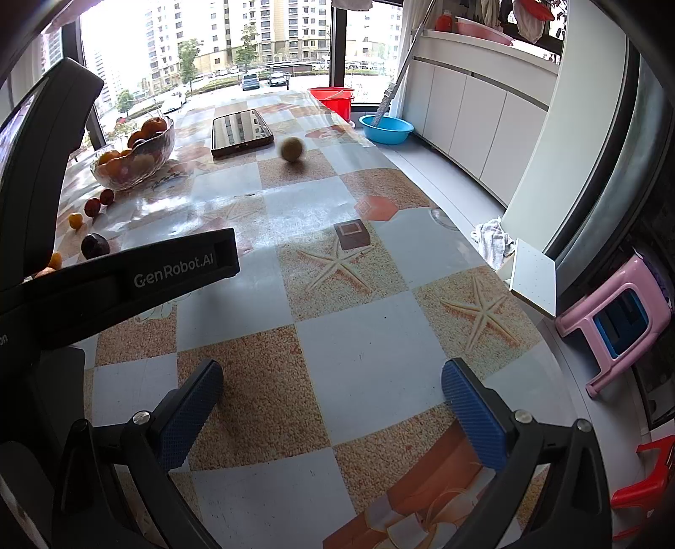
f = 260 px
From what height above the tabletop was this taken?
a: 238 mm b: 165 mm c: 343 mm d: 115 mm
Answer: d
